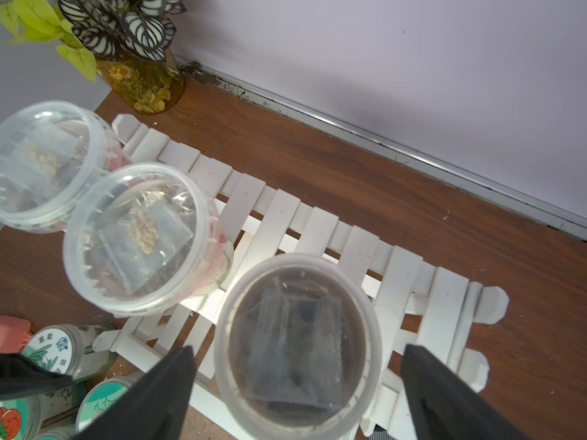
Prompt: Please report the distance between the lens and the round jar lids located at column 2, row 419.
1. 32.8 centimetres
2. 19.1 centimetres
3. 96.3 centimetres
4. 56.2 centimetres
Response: 1. 32.8 centimetres

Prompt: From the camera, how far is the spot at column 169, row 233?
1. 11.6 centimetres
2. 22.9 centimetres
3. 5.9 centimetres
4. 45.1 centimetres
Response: 1. 11.6 centimetres

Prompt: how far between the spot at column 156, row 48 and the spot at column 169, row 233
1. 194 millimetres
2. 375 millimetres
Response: 2. 375 millimetres

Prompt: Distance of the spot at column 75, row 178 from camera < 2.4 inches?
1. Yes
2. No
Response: 2. No

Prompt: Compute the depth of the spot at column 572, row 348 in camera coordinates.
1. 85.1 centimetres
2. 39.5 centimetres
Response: 2. 39.5 centimetres

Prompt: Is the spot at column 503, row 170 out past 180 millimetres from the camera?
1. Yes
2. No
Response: 1. Yes

